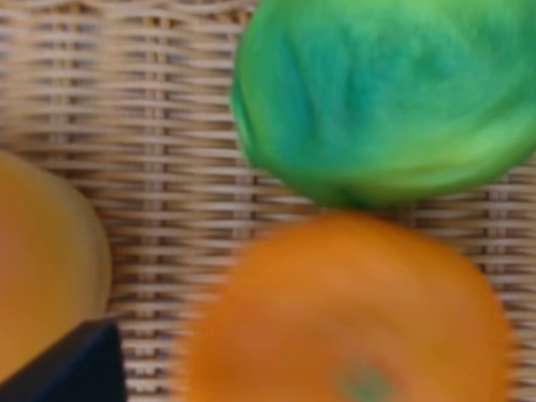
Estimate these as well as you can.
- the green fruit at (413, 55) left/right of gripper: right
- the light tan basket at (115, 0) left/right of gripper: left
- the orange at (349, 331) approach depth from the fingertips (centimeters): 1.9
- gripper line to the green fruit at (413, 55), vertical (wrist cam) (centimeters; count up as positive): +4.2
